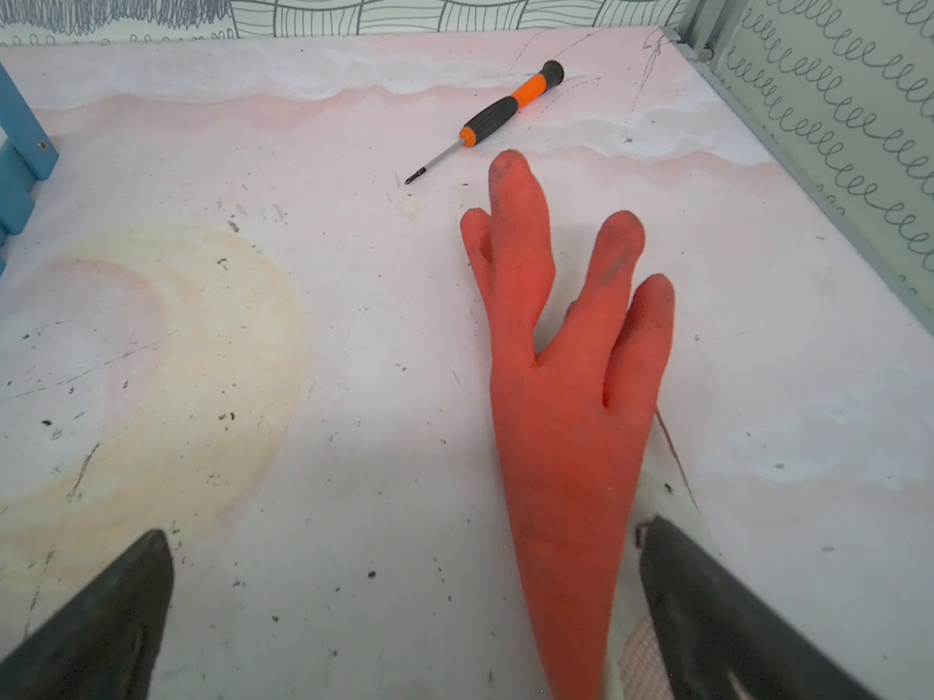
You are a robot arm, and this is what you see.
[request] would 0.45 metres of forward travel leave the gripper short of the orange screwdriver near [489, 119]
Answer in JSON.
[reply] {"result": false}
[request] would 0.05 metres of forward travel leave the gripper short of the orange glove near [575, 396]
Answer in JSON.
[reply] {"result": true}
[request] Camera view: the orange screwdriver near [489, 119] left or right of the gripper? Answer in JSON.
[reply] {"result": "right"}
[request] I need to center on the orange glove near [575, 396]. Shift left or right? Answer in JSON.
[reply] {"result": "right"}
